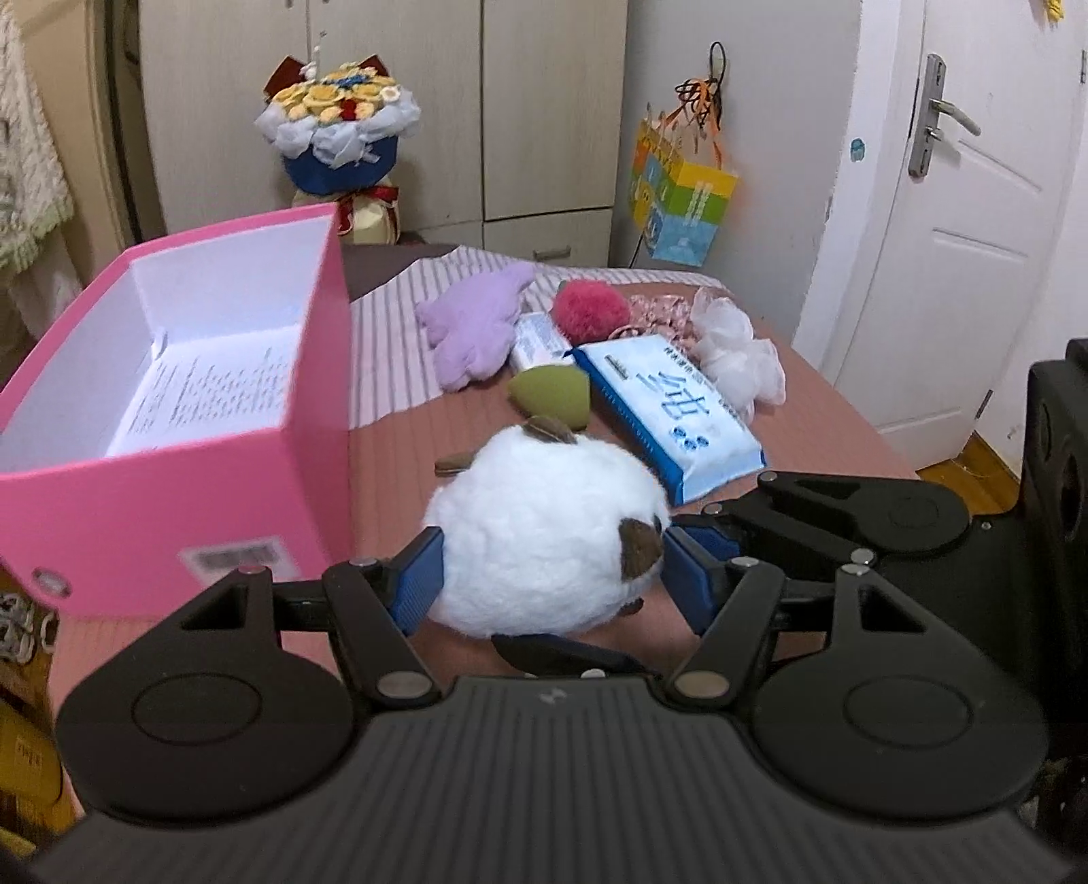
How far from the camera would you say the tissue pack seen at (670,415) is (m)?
Estimated at 0.284m.
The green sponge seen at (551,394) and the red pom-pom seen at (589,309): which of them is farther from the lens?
The red pom-pom is deeper.
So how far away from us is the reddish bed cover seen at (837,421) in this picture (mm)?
Approximately 343mm.
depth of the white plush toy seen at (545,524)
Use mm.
Close to 135mm.
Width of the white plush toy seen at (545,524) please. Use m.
0.068m wide.
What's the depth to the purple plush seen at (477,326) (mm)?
It's roughly 343mm from the lens.
